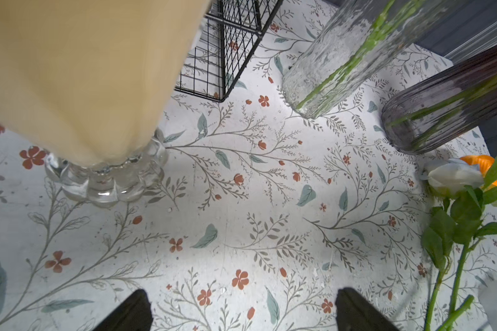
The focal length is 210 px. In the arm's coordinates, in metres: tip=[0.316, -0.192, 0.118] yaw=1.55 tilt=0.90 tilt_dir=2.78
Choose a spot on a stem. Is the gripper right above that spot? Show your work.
Stem: at (447, 324)
Where the gripper would land: (195, 282)
Offset right in the picture ≈ 0.329 m
Offset up in the picture ≈ -0.057 m
Picture right, in the arm's axes = (cos(yaw), sin(yaw)) = (cos(1.55), sin(1.55)) = (0.021, 1.000)
Picture up, in the arm's axes = (-sin(yaw), cos(yaw)) = (-1.000, 0.021)
Move = offset right × picture right + offset up × picture up = 0.329 × (0.021, 1.000) + (-0.057) × (-1.000, 0.021) = (0.064, 0.328) m
Target = tip + move = (0.316, -0.192) + (0.064, 0.328) = (0.380, 0.136) m
Length of the move = √(0.064² + 0.328²) = 0.334 m
Lined up (within 0.02 m)? 0.334 ≥ 0.02, so no
